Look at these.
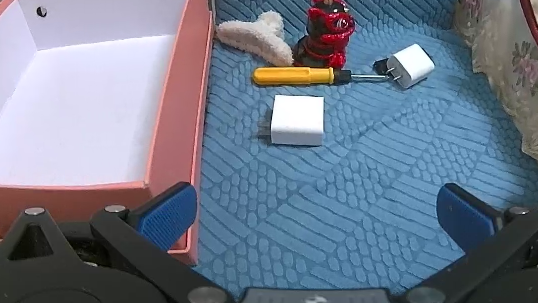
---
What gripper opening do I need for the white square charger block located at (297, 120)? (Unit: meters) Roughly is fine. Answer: 0.05
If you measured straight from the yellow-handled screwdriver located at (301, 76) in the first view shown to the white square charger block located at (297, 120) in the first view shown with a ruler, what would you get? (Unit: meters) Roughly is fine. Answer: 0.08
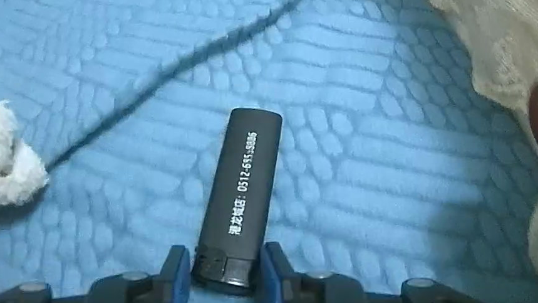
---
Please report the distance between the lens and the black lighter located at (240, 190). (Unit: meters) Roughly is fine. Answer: 0.18
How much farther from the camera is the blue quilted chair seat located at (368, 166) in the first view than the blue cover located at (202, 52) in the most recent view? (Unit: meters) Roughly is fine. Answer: 0.12
